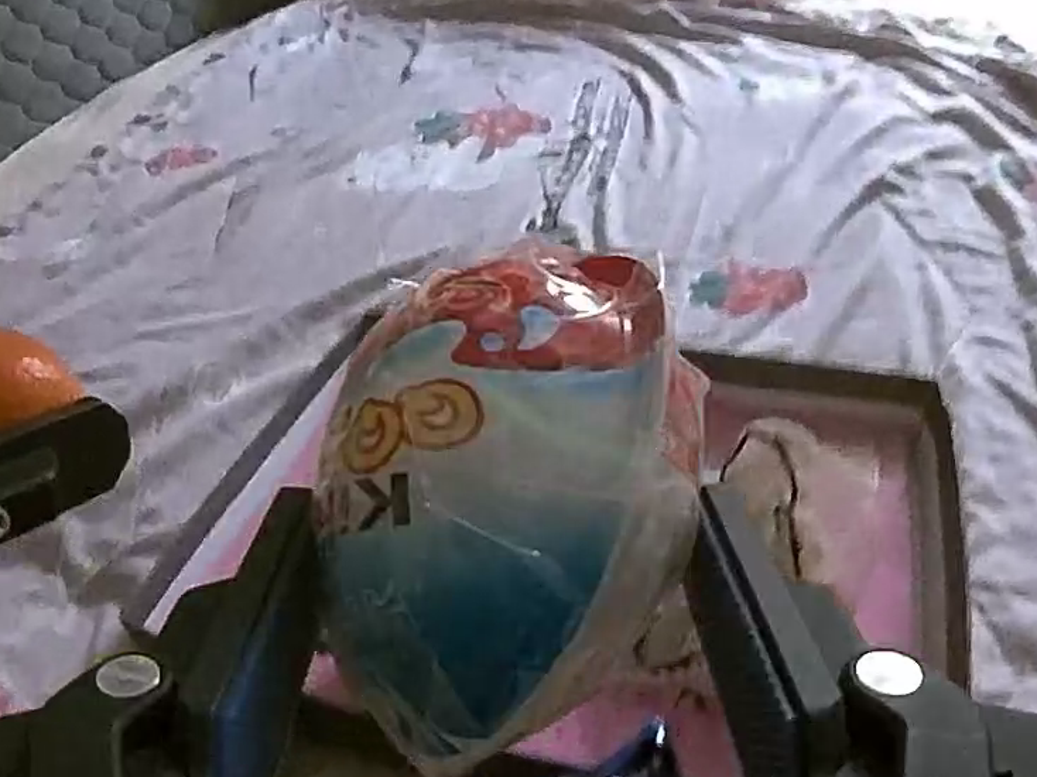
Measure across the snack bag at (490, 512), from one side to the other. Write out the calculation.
Real size ≈ 4.4 cm
Edge pixels: (315, 501), (695, 526)
Apparent size = √((695 − 315)² + (526 − 501)²) = 381 px
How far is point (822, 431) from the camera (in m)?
0.39
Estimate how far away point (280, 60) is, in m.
0.90
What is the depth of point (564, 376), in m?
0.09
